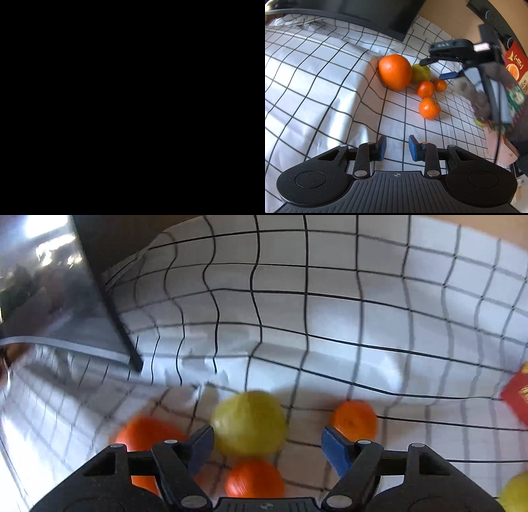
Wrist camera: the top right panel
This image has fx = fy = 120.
- nearer item, the point at (442, 11) vs the point at (339, 80): point at (339, 80)
- the checked cloth at (314, 82) camera range (inches): 6.3
- depth to the point at (333, 145) (inches): 5.4
- the point at (385, 98) behind the point at (466, 55) (depth) (inches): 2.4
- the point at (400, 19) camera depth (inches): 8.8
- the point at (382, 91) camera range (inches): 10.1
